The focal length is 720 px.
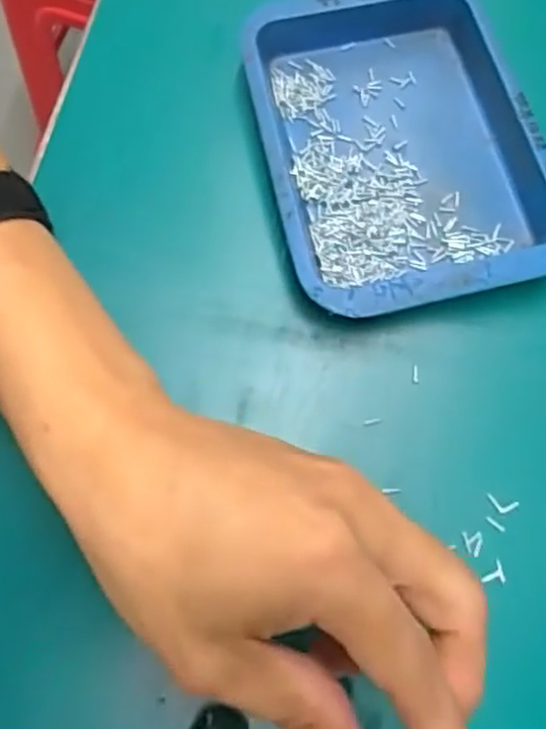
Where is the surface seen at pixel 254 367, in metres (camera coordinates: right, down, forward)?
(-0.006, -0.003, 0.303)

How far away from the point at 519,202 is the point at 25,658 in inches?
10.18

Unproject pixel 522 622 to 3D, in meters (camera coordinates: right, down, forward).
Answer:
(0.091, 0.087, 0.288)

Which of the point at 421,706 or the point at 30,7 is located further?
the point at 30,7

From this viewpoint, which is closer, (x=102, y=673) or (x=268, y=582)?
(x=268, y=582)

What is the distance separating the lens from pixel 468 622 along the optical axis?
0.231 meters

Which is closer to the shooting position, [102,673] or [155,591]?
[155,591]

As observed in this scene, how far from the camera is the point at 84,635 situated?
0.304 m

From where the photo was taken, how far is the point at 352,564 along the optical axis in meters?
0.206

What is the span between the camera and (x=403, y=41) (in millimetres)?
328

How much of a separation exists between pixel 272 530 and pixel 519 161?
0.191m

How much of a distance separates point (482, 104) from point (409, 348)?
0.117 metres

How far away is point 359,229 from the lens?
0.307m

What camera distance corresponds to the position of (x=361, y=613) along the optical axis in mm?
208

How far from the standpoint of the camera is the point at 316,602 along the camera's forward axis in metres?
0.206

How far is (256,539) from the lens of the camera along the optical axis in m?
0.207

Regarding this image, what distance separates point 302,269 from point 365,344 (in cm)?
4.4

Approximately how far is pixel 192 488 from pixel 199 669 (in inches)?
1.75

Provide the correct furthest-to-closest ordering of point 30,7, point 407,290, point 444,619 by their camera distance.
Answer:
point 30,7
point 407,290
point 444,619

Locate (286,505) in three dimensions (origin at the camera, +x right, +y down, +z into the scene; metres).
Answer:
(0.005, 0.035, 0.211)

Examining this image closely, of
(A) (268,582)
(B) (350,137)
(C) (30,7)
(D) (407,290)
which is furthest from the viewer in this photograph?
(C) (30,7)

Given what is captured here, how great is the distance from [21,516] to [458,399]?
17.7 cm

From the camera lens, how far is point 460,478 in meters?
0.297
